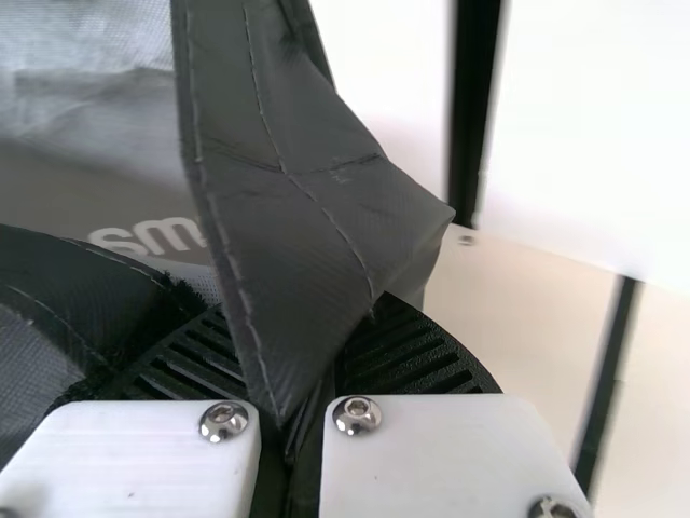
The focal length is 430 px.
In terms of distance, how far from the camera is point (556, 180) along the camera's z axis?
392 millimetres

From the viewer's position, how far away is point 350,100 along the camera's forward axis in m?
0.44

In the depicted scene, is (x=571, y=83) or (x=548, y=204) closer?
(x=571, y=83)

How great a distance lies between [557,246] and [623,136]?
15.0cm

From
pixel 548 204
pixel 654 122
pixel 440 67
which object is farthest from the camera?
pixel 548 204

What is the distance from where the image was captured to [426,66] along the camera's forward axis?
0.37m

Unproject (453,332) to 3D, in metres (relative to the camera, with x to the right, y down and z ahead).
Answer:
(0.109, 0.076, 0.430)

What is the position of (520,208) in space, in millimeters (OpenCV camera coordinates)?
(182, -52, 442)

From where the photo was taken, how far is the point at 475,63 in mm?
343

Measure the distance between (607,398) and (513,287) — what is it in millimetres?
133

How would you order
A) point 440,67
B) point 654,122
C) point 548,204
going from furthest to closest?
point 548,204
point 440,67
point 654,122

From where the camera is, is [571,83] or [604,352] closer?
[571,83]

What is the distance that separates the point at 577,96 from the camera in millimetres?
324

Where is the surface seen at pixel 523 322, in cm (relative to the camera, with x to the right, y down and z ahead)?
(17.9, 6.4, 42.5)

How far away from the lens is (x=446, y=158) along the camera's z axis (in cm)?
43.8

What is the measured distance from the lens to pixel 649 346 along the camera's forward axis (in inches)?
15.40

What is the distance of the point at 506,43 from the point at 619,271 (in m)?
0.27

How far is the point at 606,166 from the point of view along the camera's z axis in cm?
35.7

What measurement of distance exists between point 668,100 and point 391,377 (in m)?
0.33

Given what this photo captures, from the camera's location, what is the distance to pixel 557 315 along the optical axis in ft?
1.39

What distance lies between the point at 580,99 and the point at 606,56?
3.7 centimetres

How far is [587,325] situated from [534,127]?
19.9 centimetres
